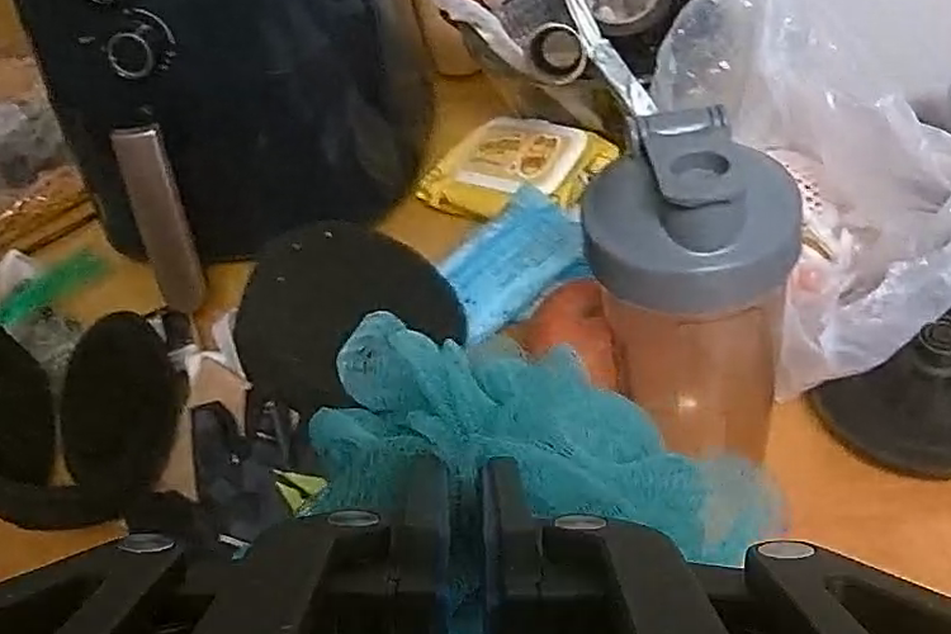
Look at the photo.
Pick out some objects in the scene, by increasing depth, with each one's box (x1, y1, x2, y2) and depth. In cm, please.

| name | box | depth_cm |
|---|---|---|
| shaker bottle | [582, 107, 801, 462] | 33.6 |
| yellow wipes packet | [416, 117, 619, 219] | 64.5 |

